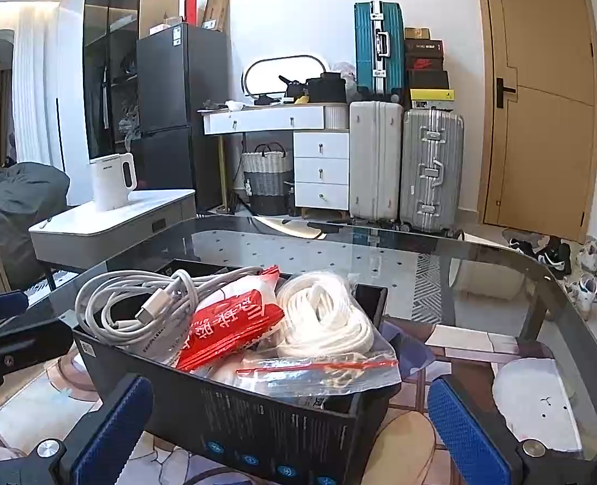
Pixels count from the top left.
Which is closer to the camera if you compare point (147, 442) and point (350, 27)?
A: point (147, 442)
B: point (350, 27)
A: point (147, 442)
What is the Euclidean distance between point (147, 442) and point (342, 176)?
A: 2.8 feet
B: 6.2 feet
B: 6.2 feet
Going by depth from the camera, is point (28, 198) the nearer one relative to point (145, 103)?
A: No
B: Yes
B: Yes
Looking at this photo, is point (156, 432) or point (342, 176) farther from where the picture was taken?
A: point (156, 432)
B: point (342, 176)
B: point (342, 176)
